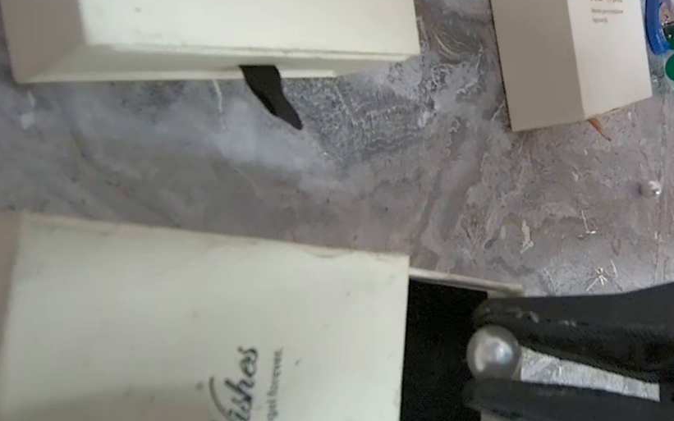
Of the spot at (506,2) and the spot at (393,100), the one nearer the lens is the spot at (393,100).
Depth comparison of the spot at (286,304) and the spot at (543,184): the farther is the spot at (543,184).
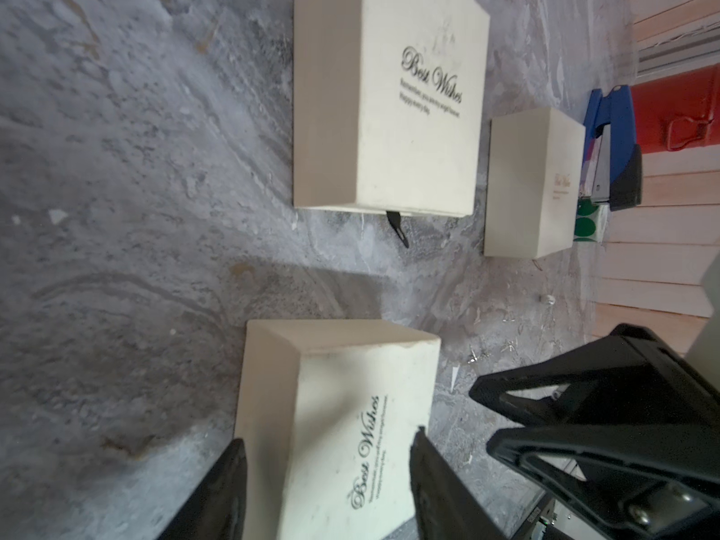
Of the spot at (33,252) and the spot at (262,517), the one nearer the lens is the spot at (33,252).
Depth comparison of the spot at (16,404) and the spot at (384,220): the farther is the spot at (384,220).
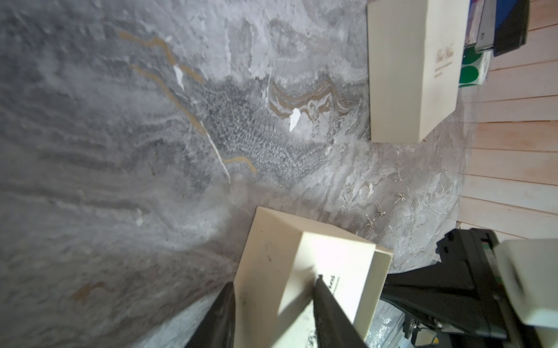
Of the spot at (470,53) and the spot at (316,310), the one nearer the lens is the spot at (316,310).
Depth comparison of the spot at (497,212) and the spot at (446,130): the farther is the spot at (497,212).
